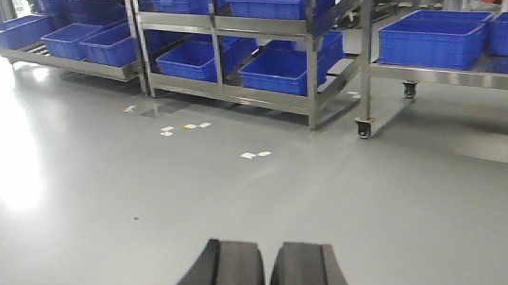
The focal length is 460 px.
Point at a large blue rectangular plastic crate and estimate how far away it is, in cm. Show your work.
Position in the image: (441, 43)
Opposite edges: (380, 40), (483, 46)
Size in the image = √((483 − 380)² + (46 − 40)²) = 103 px
True size ≈ 47.1 cm
Depth = focal length × true size ÷ size in the image = 460 × 47.1 ÷ 103 = 210.3 cm
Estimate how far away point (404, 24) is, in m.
2.419
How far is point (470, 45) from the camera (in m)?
2.077
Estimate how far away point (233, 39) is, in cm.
296.3
